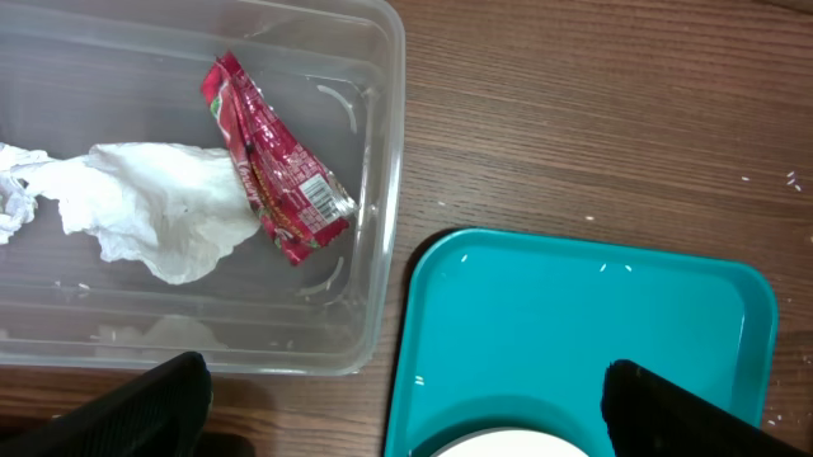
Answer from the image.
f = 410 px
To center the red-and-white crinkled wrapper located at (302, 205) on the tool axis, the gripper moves 7.1 cm left and 3.6 cm down.
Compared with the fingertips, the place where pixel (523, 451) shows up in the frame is lower.
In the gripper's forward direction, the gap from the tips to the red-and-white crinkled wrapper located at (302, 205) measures 18.7 cm.
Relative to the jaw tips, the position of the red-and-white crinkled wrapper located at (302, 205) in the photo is higher.
